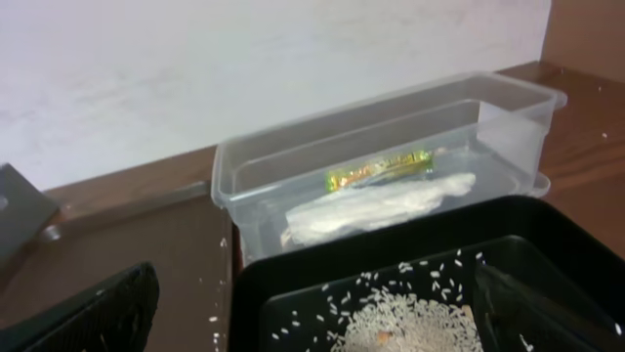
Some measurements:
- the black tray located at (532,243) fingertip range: 0.268 meters
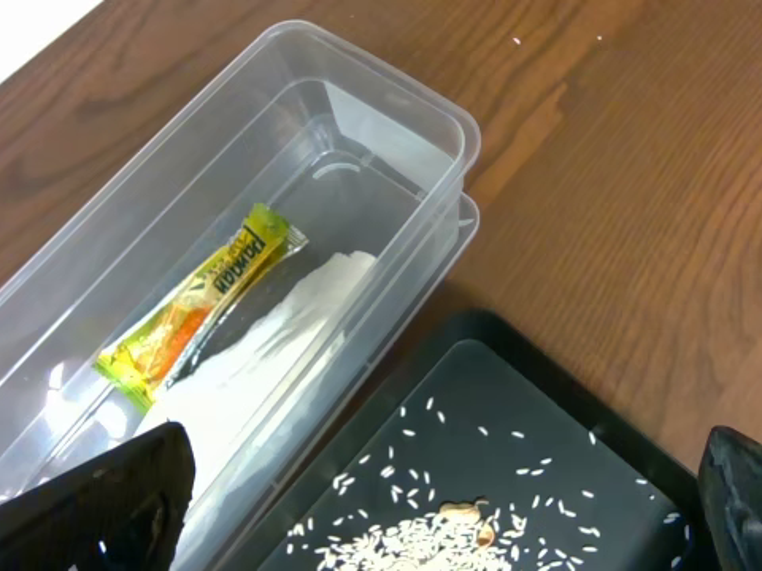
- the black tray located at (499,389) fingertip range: 0.210 meters
